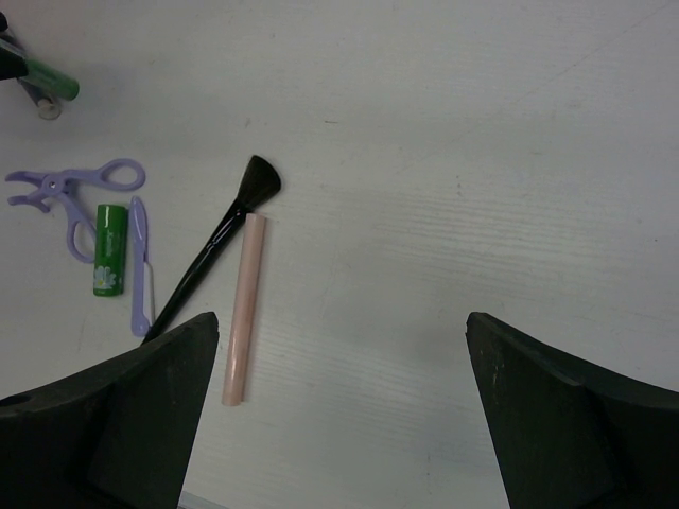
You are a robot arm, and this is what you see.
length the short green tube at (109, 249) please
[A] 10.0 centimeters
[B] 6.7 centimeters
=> [B] 6.7 centimeters
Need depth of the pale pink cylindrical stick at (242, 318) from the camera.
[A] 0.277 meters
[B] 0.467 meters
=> [A] 0.277 meters
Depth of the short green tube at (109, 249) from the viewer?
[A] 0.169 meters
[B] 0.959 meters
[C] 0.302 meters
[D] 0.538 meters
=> [C] 0.302 meters
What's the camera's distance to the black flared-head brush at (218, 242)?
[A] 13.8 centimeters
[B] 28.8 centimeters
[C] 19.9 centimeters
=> [B] 28.8 centimeters
